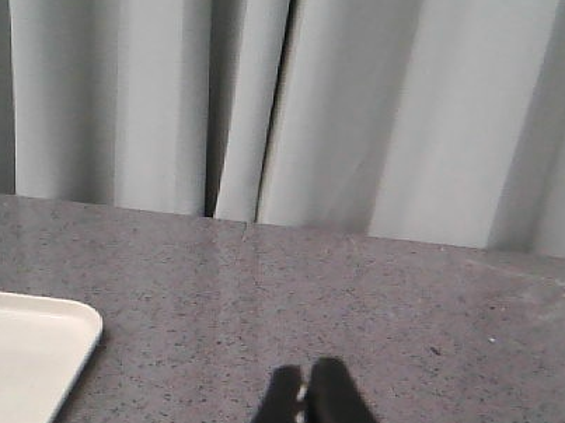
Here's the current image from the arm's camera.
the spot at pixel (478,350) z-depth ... 20.5 inches
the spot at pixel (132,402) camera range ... 17.1 inches
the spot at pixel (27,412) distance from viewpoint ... 16.3 inches
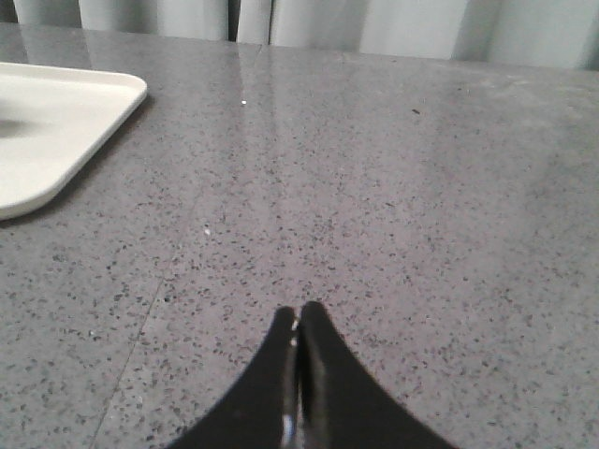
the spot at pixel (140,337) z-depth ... 7.7 inches
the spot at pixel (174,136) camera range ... 14.0 inches
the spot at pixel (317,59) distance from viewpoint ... 21.6 inches
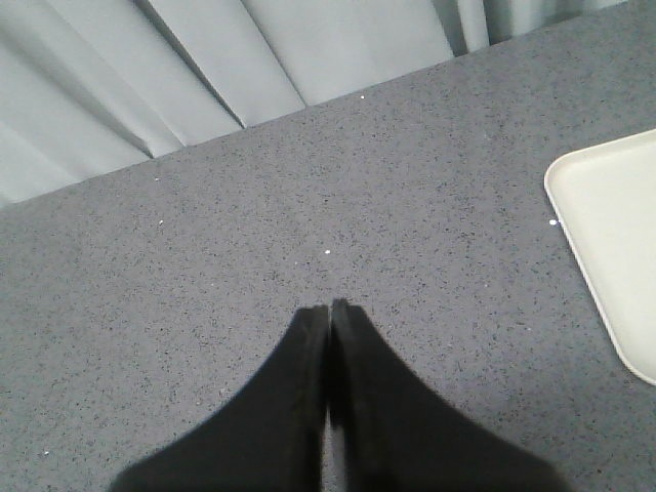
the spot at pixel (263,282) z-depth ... 20.3 inches
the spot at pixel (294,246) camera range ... 20.8 inches
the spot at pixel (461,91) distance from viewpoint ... 22.4 inches
